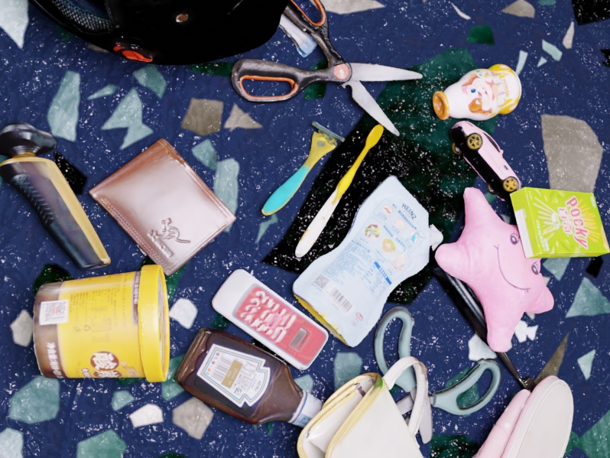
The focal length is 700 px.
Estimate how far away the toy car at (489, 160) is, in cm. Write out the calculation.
Opposite edges: (454, 124), (516, 190)
Physical span ≈ 11.5 cm
Span in the image = √((516 − 454)² + (190 − 124)²) = 91 px
Distance from the camera = focal length × physical span ÷ span in the image = 700 × 11.5 ÷ 91 = 88.5 cm
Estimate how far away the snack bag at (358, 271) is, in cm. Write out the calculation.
Opposite edges: (421, 204), (318, 321)
Physical span ≈ 18.5 cm
Span in the image = √((421 − 318)² + (321 − 204)²) = 156 px
Distance from the camera = focal length × physical span ÷ span in the image = 700 × 18.5 ÷ 156 = 83.0 cm
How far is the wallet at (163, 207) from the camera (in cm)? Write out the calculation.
Opposite edges: (124, 164), (202, 248)
Physical span ≈ 12.4 cm
Span in the image = √((202 − 124)² + (248 − 164)²) = 115 px
Distance from the camera = focal length × physical span ÷ span in the image = 700 × 12.4 ÷ 115 = 75.5 cm
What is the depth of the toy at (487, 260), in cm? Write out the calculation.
Opposite edges: (465, 189), (543, 313)
Physical span ≈ 18.2 cm
Span in the image = √((543 − 465)² + (313 − 189)²) = 146 px
Distance from the camera = focal length × physical span ÷ span in the image = 700 × 18.2 ÷ 146 = 87.3 cm
